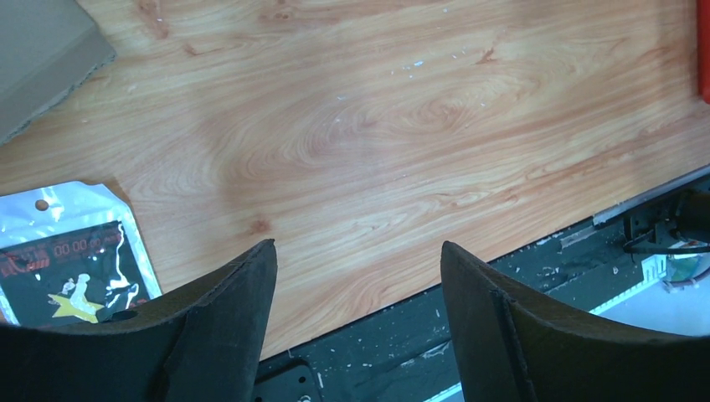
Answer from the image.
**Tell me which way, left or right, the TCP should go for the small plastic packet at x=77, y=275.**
left

